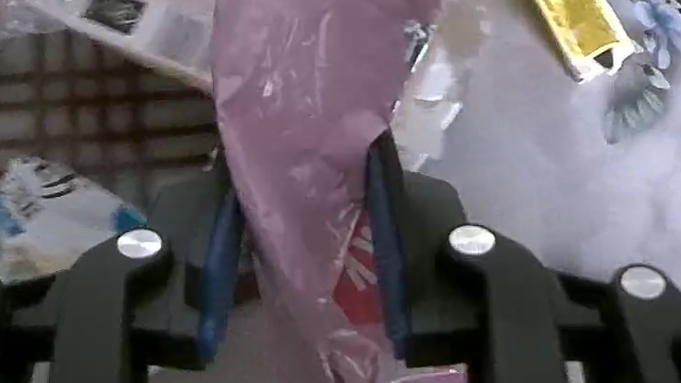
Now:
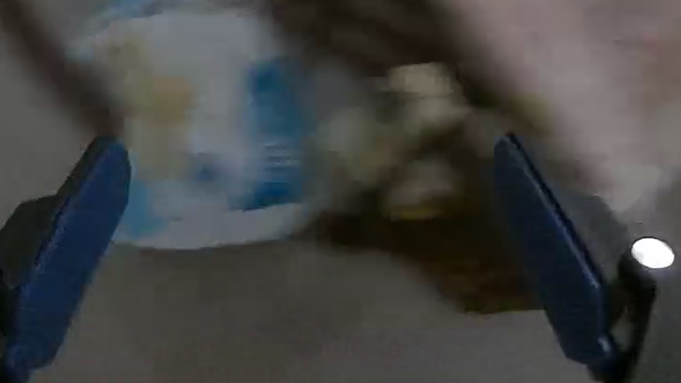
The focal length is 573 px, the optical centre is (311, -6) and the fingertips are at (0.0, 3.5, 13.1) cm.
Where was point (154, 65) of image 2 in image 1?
[46, 257]
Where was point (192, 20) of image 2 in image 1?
[55, 209]
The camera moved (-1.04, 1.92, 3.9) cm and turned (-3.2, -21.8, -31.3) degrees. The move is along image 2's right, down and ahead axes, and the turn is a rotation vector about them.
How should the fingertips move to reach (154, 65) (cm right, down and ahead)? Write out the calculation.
Match in image 1: (46, 257)
Lens distortion: too large to triangulate
Estimated depth: about 18.2 cm
Right of the camera = (x - centre x) * depth / focal length = (154 - 311) * 18.2 / 573 = -5.0 cm
Down from the camera = (y - centre y) * depth / focal length = (65 - (-6)) * 18.2 / 573 = 2.3 cm
Offset = (right, down, depth) - fingertips = (-5.0, 2.3, 18.2) - (0.0, 3.5, 13.1) = (-5.0, -1.2, 5.1) cm
Between the fingers? no
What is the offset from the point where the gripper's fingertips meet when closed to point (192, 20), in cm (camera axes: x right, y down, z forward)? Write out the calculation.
Match in image 1: (55, 209)
Lens distortion: too large to triangulate
Estimated depth: about 19.1 cm
Right of the camera = (x - centre x) * depth / focal length = (192 - 311) * 19.1 / 573 = -4.0 cm
Down from the camera = (y - centre y) * depth / focal length = (20 - (-6)) * 19.1 / 573 = 0.9 cm
Offset = (right, down, depth) - fingertips = (-4.0, 0.9, 19.1) - (0.0, 3.5, 13.1) = (-4.0, -2.6, 6.0) cm
Between the fingers? no
